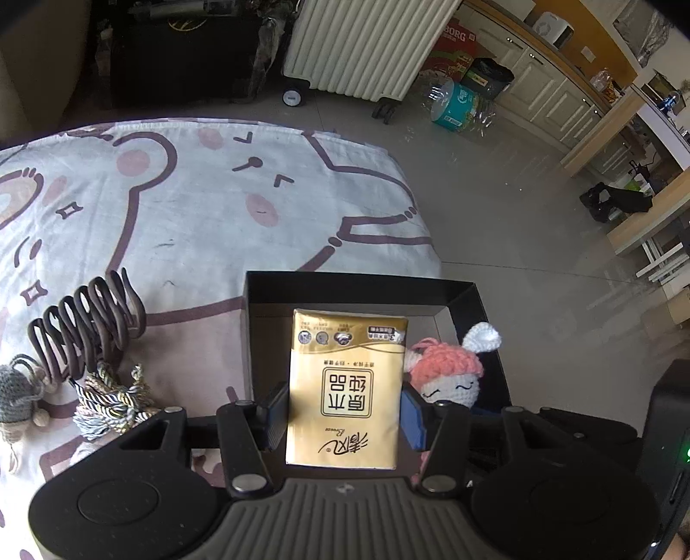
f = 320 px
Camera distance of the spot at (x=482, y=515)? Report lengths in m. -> It's 0.048 m away.
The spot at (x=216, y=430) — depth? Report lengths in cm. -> About 9.3 cm.
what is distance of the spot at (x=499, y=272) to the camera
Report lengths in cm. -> Close to 69.0 cm.
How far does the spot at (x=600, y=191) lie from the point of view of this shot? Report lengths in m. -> That's 1.168 m.
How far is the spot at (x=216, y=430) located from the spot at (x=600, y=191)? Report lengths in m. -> ~1.852 m
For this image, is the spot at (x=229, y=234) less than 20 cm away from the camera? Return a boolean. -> False
